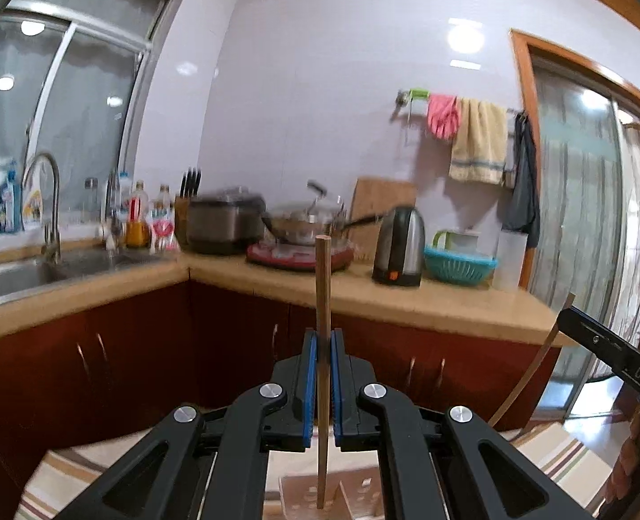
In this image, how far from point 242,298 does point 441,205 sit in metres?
0.84

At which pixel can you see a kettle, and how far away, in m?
[402, 247], 0.713 m

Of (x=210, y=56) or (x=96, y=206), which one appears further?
(x=210, y=56)

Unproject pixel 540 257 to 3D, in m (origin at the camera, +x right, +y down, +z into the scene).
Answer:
(1.119, -0.025, 1.067)

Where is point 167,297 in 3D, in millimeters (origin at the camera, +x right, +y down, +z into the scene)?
(-445, 105, 707)

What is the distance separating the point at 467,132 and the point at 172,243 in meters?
1.21

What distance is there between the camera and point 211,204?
87.5 cm

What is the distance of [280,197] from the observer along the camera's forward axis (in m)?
1.27

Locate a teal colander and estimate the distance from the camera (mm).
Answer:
[460,263], 779 mm

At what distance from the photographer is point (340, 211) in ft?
2.78

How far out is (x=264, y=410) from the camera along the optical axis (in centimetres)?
6.9

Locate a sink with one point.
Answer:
(11, 280)

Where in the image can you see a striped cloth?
(560, 463)

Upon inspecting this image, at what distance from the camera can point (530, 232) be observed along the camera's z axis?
2.692ft

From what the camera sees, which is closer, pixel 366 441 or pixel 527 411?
pixel 366 441

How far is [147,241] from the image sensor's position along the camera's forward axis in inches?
36.63

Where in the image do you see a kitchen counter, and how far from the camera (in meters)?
(413, 294), 0.684 meters

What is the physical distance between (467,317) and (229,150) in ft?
4.42

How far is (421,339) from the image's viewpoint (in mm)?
576

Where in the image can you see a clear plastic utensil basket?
(359, 486)

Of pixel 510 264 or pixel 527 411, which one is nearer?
pixel 527 411

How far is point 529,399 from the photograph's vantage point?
494 mm

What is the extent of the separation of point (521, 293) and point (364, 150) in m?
0.86
